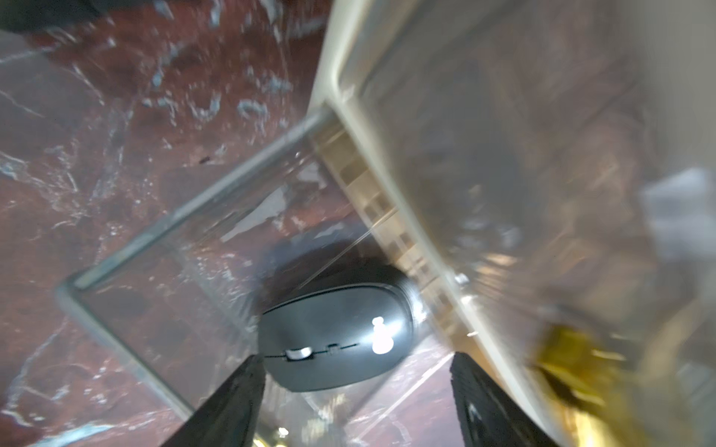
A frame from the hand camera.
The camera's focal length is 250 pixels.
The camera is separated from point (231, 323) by 15.8 cm.
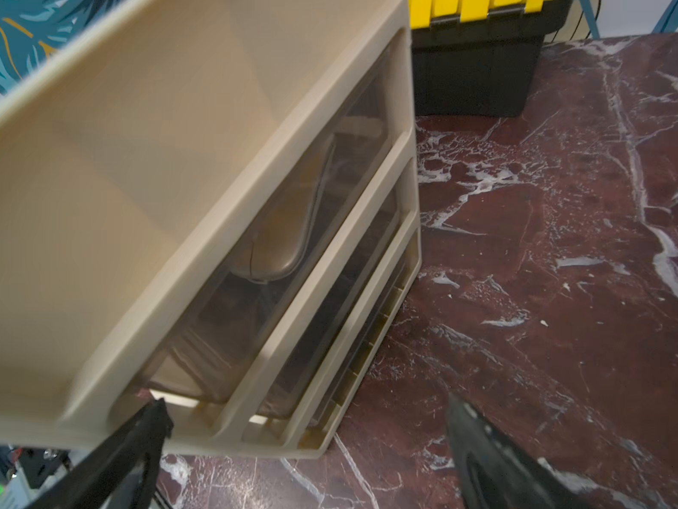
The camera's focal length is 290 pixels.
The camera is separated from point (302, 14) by 10.2 cm.
